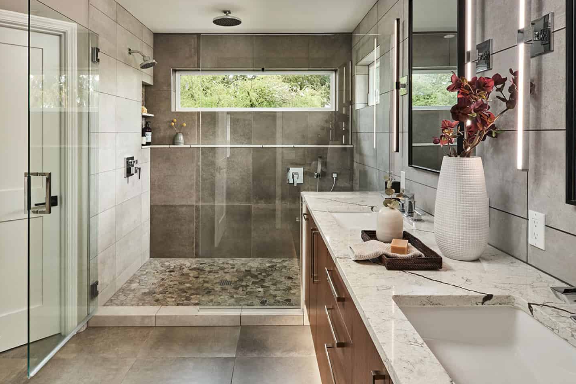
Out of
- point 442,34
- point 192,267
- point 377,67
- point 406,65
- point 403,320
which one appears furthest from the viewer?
point 192,267

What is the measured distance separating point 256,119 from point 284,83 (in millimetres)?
338

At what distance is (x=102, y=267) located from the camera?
340 centimetres

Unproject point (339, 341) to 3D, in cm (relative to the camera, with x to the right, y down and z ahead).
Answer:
(19, 55, 157)

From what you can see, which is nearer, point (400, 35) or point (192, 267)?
point (400, 35)

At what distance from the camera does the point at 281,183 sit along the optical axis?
10.7 ft

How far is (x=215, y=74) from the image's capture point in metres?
3.20

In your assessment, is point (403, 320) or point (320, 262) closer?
point (403, 320)

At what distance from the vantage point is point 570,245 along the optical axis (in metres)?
1.27

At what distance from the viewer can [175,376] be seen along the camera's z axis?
2462 millimetres

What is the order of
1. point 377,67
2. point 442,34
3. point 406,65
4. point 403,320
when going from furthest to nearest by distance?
point 377,67, point 406,65, point 442,34, point 403,320

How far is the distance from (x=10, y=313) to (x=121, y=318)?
744 mm

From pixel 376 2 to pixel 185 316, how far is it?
299 cm

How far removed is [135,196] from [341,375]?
130 inches

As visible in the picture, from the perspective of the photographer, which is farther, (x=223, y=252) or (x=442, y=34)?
(x=223, y=252)

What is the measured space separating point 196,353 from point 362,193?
169 centimetres

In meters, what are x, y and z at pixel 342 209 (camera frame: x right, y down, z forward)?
(0.34, 0.11, 2.63)

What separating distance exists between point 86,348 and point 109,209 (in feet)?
3.89

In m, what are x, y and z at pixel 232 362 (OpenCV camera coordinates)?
(-0.35, 1.07, 2.65)

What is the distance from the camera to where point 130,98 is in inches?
158

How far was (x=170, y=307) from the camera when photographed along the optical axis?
3306 millimetres

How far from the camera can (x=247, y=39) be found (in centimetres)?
318

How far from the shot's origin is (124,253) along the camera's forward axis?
3944mm
